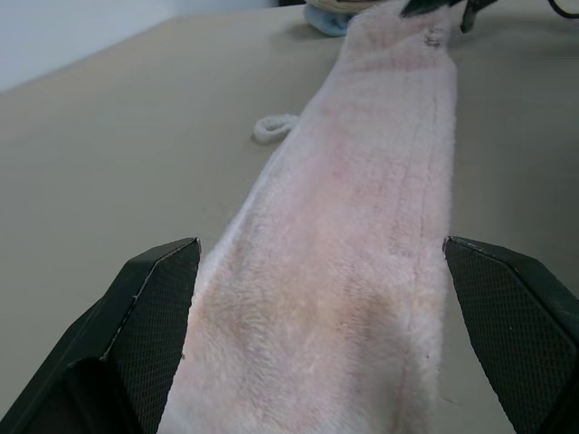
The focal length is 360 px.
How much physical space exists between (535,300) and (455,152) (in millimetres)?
178

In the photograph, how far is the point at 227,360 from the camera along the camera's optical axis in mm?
108

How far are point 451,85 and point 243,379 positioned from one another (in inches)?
11.08

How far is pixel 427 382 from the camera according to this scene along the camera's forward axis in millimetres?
108

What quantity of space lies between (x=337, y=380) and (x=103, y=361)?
0.071 m

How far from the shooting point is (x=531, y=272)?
0.234 ft

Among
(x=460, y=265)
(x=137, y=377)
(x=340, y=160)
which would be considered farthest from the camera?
(x=340, y=160)

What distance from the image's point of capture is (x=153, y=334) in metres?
0.070

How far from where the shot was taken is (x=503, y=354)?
7.4cm

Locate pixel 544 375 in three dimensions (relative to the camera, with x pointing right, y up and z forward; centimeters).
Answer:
(4.5, -2.8, 6.2)

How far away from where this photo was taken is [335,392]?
103 mm

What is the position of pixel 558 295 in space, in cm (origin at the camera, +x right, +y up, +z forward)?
(5.0, -1.4, 6.5)

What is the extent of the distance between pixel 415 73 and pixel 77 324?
315 mm

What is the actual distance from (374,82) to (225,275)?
23.6 cm

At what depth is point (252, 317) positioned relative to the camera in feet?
0.372

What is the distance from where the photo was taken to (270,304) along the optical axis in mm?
117

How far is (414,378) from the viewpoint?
0.106 meters

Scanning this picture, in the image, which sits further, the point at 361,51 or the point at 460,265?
the point at 361,51

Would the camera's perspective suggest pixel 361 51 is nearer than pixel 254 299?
No

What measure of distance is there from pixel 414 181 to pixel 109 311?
16.6 cm

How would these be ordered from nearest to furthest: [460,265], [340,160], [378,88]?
[460,265] < [340,160] < [378,88]

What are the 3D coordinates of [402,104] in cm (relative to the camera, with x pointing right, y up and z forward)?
(8.3, 8.7, 26.5)
